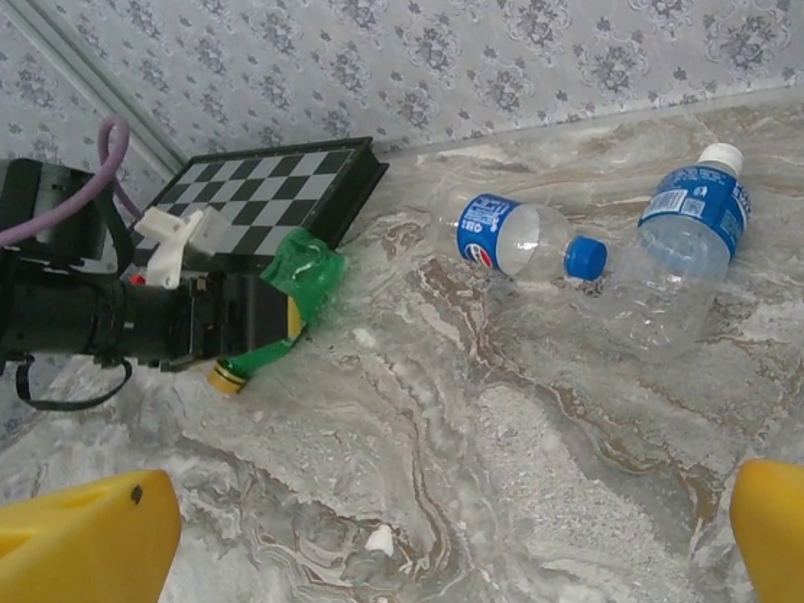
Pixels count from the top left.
Approaching the blue cap at (586, 256) to sweep it apart from the green bottle at (307, 271): come at it from the left or right, in camera terms?
Left.
If the white cap at (722, 152) stays put and the green bottle at (307, 271) is nudged sideways toward it, is the green bottle at (307, 271) nudged right or left?
Right.
Suppose the gripper grabbed at its current spot and missed the blue cap at (586, 256); from the camera's view, was the miss to the right or left of the blue cap at (586, 256)?
Left.
To push the white cap at (722, 152) out of the shot without it ever being centred, should the camera turn left or right?
Left.
